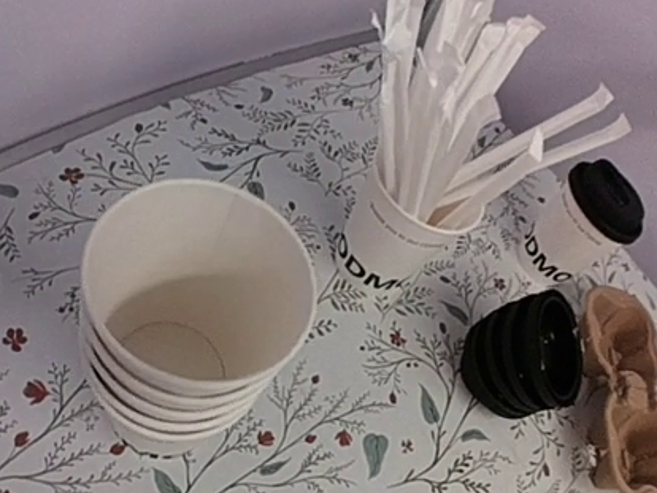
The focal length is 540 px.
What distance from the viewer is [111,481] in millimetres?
288

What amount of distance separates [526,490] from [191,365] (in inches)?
11.29

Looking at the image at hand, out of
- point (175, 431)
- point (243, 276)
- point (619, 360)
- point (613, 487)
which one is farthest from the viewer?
point (619, 360)

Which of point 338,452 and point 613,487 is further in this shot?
point 613,487

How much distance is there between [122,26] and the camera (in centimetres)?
40.8

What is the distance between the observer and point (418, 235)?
35.4 centimetres

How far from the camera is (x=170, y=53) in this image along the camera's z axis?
1.573 ft

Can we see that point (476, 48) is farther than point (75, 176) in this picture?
No

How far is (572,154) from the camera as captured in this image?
0.332 meters

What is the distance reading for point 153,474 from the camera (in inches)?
11.80

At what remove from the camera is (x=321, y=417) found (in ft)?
1.188

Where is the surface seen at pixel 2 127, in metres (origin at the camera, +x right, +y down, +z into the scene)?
(-0.269, -0.102, 0.386)

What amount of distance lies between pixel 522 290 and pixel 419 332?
0.139m

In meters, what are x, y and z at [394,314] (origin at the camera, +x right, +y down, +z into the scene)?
(0.053, 0.055, 0.433)

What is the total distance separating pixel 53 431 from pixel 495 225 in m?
0.447

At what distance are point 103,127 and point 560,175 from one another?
55.3 cm

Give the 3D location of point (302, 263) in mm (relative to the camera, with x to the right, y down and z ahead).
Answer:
(-10, 7, 210)

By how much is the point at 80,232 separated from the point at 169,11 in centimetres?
21.2

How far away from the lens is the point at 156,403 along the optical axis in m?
0.186

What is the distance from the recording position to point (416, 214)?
34.1cm

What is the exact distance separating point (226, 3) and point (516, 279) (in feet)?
1.276

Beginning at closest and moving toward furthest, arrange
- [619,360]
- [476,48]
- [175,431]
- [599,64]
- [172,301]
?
[175,431] → [172,301] → [476,48] → [619,360] → [599,64]

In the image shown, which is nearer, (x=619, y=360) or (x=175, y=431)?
(x=175, y=431)
